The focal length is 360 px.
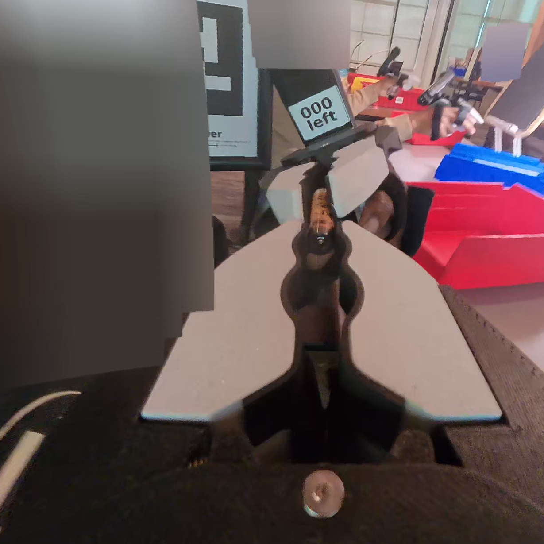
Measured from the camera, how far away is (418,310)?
8.3 centimetres

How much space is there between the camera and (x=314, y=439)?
0.35 m

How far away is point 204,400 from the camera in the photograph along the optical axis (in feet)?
0.23

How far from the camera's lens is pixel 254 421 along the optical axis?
7.1 cm

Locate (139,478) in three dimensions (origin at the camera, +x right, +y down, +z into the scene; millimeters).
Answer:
(-19, 31, 61)

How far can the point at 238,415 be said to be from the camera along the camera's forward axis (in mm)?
68

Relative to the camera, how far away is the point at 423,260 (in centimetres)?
53.2

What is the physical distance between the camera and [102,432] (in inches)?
2.67

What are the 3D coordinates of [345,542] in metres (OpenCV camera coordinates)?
(0.010, 0.034, 0.047)

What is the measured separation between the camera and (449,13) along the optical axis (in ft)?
14.27

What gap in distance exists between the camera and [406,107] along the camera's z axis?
1.91 m
